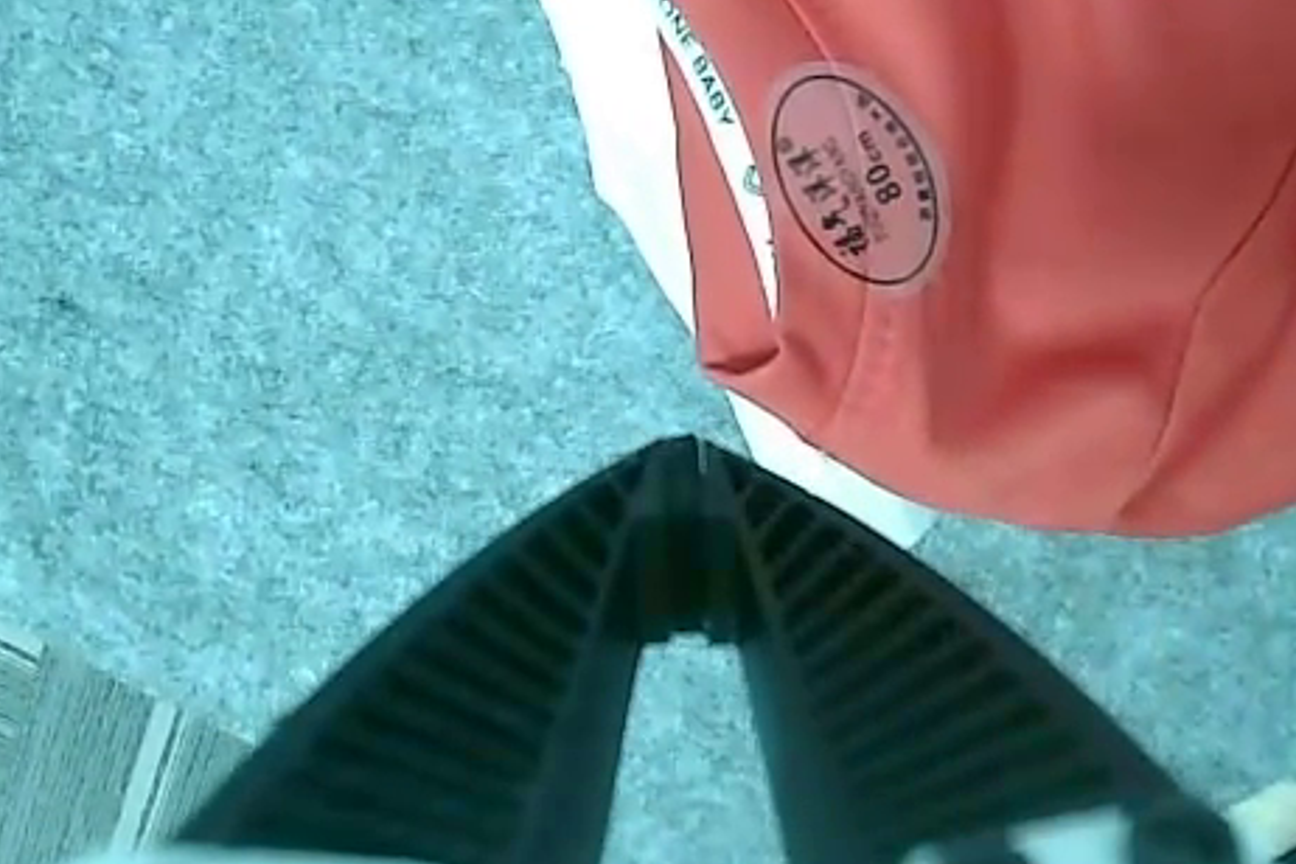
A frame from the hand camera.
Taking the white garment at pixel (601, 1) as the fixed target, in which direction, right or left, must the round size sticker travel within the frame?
left
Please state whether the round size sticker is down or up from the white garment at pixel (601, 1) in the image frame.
down
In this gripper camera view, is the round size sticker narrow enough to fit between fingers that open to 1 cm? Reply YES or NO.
NO
